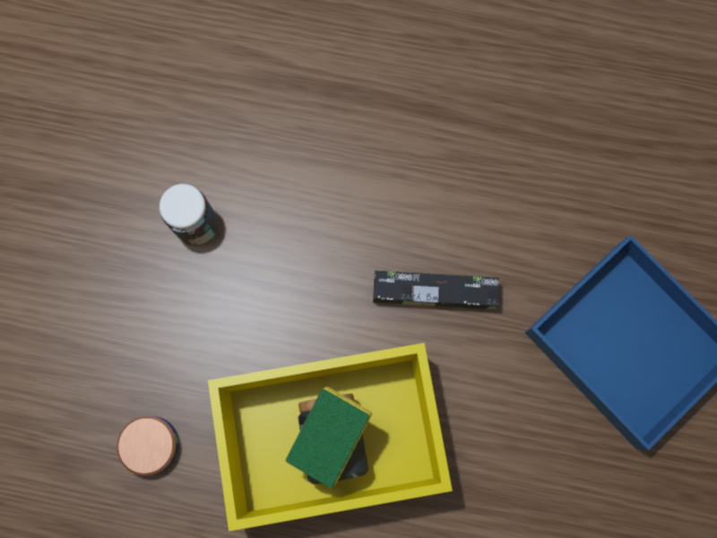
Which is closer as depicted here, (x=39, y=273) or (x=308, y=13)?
(x=39, y=273)

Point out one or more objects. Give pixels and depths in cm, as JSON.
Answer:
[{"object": "can", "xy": [148, 446], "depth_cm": 121.3}, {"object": "bin", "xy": [632, 343], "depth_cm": 127.7}]

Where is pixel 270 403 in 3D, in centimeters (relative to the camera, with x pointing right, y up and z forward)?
(-13.2, -20.0, 125.7)

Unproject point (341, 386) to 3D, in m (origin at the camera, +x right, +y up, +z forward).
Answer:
(-0.025, -0.177, 1.262)

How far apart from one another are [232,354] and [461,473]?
0.384 meters

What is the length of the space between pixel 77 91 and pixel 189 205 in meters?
0.326

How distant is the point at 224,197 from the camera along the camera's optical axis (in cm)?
132.0

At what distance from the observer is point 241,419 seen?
1252mm

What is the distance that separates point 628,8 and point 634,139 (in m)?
0.226

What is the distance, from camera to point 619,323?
1283 millimetres

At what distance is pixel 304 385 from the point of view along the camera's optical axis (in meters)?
1.262

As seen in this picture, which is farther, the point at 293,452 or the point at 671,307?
the point at 671,307

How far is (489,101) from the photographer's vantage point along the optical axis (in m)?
1.352

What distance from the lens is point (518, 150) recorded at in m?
1.337

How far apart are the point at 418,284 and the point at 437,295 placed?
32 millimetres

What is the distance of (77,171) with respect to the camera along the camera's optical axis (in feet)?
4.351

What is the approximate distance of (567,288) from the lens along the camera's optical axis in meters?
1.296

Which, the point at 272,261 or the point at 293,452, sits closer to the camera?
the point at 293,452
